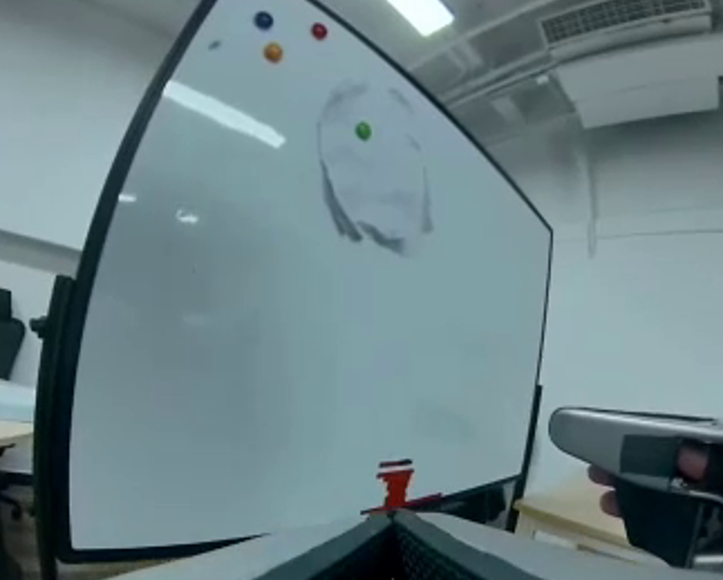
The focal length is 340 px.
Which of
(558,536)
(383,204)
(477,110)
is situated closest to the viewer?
(383,204)

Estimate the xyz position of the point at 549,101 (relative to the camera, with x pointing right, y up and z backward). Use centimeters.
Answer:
(137.9, 146.4, -224.0)

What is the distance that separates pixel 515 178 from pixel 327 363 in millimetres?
2603

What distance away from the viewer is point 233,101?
1.490 ft

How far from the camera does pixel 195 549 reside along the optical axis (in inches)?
13.94

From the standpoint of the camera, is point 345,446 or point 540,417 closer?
point 345,446

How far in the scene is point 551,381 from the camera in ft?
6.17

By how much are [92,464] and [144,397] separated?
0.337 feet

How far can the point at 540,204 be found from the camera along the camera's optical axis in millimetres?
2325

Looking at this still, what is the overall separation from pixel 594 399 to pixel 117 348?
86.05 inches

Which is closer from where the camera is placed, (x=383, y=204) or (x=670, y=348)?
(x=383, y=204)

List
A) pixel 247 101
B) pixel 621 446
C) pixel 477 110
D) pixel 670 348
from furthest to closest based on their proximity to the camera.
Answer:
pixel 477 110 > pixel 670 348 > pixel 247 101 > pixel 621 446

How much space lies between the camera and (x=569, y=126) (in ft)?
7.36

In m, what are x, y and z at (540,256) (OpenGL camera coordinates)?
(0.618, 0.131, -1.096)

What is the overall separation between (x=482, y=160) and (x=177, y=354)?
33.56 inches

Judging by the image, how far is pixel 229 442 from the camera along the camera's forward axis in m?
0.41

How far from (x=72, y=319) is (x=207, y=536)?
0.33m

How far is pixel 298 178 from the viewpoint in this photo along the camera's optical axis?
51.7cm

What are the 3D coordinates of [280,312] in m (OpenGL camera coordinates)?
(-0.117, -0.031, -0.483)

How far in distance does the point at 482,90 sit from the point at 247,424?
2676mm

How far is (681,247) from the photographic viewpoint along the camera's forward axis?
5.024 ft

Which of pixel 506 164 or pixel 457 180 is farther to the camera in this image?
pixel 506 164

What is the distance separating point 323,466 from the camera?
1.646ft
